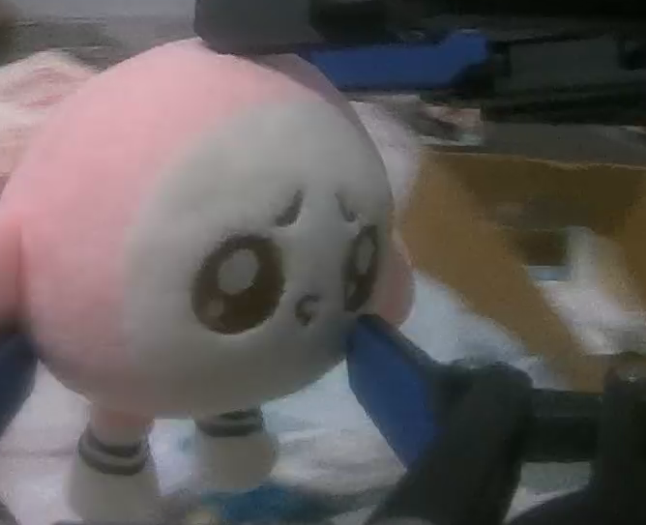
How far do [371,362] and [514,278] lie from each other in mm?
328

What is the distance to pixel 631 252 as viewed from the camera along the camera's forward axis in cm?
67.0

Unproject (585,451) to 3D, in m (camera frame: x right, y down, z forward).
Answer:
(0.037, 0.027, 0.094)

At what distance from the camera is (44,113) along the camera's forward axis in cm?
53.1

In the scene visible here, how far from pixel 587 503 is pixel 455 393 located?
3.6 cm

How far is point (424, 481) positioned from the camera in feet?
0.255

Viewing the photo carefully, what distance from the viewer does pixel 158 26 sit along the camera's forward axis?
2.053 meters

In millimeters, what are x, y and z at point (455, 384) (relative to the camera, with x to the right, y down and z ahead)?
(20, 18, 107)

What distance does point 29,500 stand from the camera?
336 mm

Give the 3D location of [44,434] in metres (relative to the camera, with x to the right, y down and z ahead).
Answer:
(-0.150, 0.099, 0.373)

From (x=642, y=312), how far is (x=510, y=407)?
580 millimetres

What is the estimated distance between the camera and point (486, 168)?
561 millimetres

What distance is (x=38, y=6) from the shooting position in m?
1.885

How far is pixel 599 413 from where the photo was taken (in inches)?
3.71

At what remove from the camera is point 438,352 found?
0.369 meters
